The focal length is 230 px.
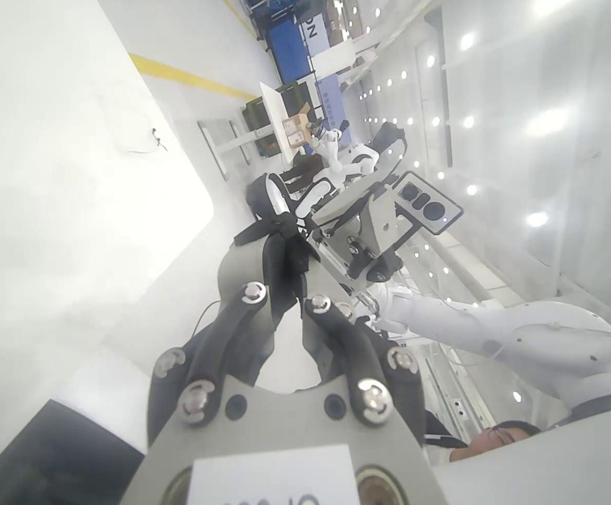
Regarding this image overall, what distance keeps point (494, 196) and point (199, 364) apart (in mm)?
6117

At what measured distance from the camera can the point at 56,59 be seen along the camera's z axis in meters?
0.260

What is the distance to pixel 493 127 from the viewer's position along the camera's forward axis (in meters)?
4.338

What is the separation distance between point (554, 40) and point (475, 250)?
12.237 ft

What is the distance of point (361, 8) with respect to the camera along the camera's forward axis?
4.992 m

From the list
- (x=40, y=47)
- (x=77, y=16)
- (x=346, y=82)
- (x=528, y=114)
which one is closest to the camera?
(x=40, y=47)

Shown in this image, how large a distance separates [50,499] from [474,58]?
21.168ft

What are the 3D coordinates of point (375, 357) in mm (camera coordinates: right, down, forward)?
(21, 33, 76)

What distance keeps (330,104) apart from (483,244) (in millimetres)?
4649

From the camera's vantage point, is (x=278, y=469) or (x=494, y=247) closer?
(x=278, y=469)

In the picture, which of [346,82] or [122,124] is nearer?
[122,124]

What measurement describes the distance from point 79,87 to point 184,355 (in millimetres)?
419

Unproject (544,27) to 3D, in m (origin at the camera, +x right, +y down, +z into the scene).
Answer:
(3.309, -3.144, 3.293)

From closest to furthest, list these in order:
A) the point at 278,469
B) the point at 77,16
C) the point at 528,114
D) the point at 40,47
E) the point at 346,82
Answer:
the point at 278,469
the point at 40,47
the point at 77,16
the point at 528,114
the point at 346,82

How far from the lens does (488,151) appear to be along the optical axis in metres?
4.544

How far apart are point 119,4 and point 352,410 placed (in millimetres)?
2258

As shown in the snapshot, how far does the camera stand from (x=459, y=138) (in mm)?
4983

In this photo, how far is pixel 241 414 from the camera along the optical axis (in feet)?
0.201

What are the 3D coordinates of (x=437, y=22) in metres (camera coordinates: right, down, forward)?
(2.573, -4.560, 4.523)

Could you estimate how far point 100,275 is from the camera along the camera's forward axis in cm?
25.8

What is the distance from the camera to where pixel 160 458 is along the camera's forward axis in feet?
0.175

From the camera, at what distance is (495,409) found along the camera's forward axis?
15.087 ft

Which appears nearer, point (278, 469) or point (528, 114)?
point (278, 469)
